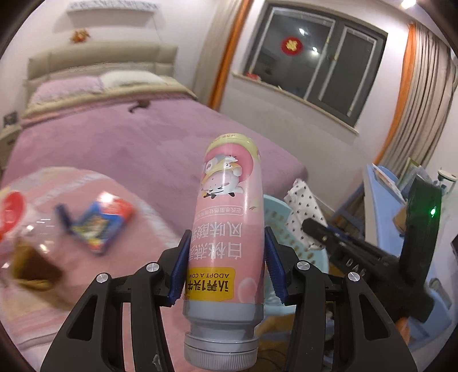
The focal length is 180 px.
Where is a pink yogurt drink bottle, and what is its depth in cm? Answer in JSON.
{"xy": [223, 308], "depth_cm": 7.1}
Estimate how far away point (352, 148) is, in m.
1.355
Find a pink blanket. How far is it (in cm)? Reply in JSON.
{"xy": [151, 150], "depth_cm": 72.0}
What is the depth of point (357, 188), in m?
1.346
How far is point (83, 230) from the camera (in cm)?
16.3
